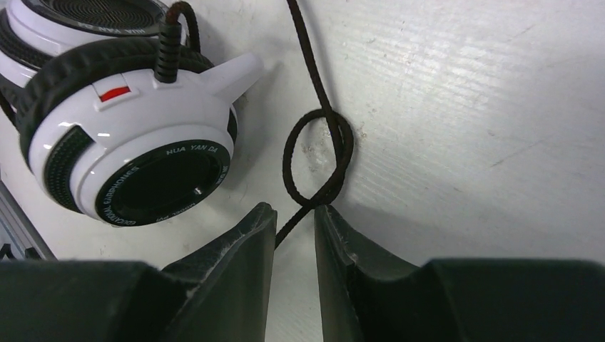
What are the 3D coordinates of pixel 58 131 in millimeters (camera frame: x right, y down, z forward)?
(-94, -15, 119)

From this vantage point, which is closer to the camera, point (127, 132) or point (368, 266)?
point (368, 266)

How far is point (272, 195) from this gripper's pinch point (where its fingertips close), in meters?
0.04

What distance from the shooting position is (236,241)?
9.3 centimetres

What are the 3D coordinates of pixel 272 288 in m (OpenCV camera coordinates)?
(-0.018, 0.076, 0.200)

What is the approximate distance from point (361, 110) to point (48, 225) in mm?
508

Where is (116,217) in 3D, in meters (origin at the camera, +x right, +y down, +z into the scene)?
(-0.088, 0.023, 0.148)

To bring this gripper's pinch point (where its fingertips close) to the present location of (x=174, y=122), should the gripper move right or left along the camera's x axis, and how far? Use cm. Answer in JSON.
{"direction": "left", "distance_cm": 5.1}

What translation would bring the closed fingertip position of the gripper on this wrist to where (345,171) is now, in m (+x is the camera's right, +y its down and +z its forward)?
(0.026, -0.018, 0.007)

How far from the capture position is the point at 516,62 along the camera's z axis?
0.360 ft

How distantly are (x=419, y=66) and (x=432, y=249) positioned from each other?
8.0 centimetres

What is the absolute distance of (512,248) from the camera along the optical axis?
0.12m

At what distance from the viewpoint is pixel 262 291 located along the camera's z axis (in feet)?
0.36

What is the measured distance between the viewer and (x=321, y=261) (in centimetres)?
11.8

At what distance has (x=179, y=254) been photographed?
257 millimetres

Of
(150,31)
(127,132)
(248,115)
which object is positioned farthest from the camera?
(248,115)

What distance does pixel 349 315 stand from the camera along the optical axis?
5.8cm

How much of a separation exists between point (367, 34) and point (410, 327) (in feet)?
0.43

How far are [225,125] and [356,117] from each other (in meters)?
0.07

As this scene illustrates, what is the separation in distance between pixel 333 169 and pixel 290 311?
0.10 metres

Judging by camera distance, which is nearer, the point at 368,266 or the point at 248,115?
the point at 368,266

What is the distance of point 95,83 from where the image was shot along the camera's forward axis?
0.397ft

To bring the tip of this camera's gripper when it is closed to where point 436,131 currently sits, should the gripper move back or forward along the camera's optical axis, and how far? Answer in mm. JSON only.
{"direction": "back", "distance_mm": 20}

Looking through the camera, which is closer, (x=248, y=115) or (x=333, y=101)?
(x=333, y=101)

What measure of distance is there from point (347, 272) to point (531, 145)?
9.2cm

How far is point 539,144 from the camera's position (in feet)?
0.36

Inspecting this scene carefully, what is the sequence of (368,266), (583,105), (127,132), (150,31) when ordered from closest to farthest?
1. (368,266)
2. (583,105)
3. (127,132)
4. (150,31)
